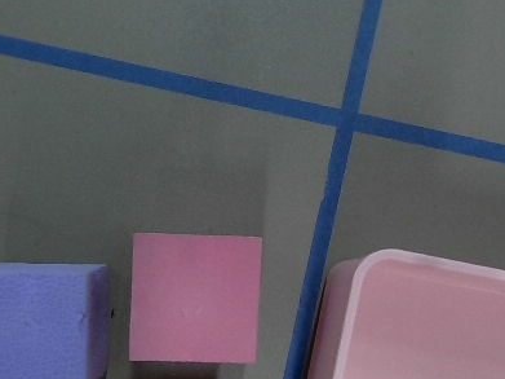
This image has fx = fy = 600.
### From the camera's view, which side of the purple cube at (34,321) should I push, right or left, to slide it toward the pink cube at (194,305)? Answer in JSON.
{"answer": "left"}

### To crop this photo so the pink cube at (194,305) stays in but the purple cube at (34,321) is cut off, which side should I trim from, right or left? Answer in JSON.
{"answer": "left"}

